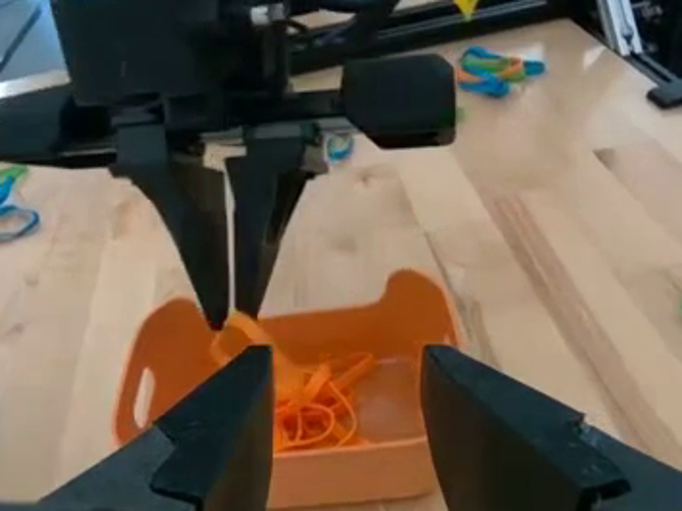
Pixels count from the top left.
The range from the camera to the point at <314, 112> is 0.239m.
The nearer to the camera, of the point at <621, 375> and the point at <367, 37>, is the point at <621, 375>.
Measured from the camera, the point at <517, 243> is 0.408m away.
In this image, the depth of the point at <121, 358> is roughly 0.374m.
